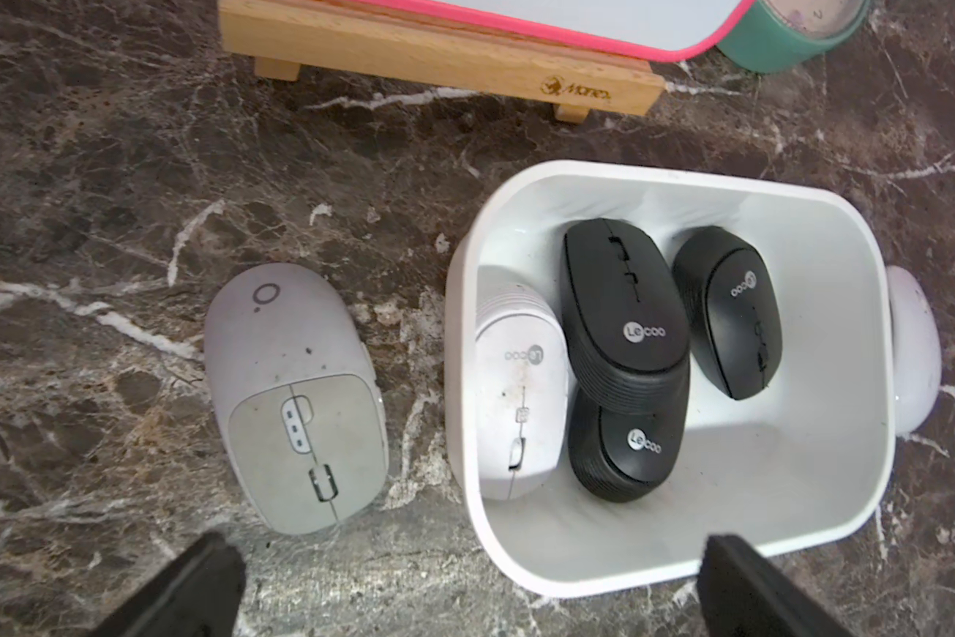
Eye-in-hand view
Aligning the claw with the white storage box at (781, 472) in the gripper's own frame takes 18.6 centimeters right and 14.0 centimeters down.
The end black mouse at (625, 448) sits 16.9 centimeters from the gripper's fingertips.
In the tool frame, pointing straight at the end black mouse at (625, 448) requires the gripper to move down.
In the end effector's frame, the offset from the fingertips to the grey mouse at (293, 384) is 6.8 centimeters left, 3.0 centimeters down and 8.9 centimeters forward.
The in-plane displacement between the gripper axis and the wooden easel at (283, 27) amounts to 6.7 centimeters left and 8.4 centimeters up.
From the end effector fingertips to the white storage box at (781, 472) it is 27.7 centimeters.
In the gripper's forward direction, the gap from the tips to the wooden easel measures 13.3 centimeters.
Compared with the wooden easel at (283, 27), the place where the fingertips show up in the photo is lower.
